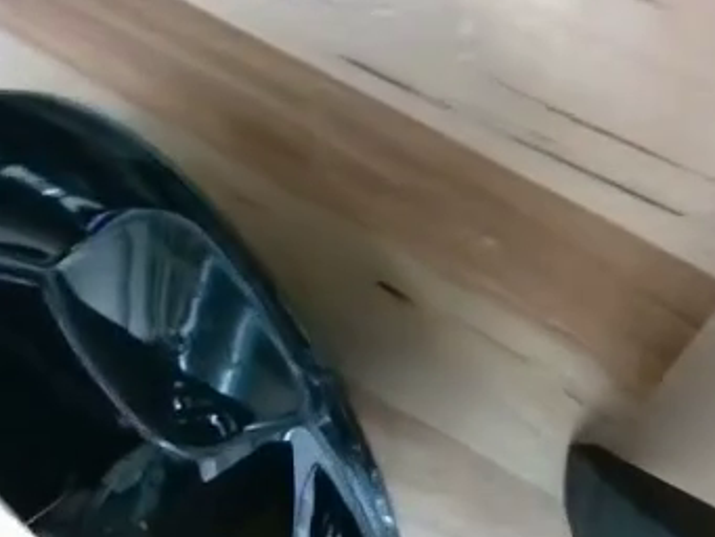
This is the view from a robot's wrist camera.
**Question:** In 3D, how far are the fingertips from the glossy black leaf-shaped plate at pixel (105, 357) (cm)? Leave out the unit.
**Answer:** 5.8

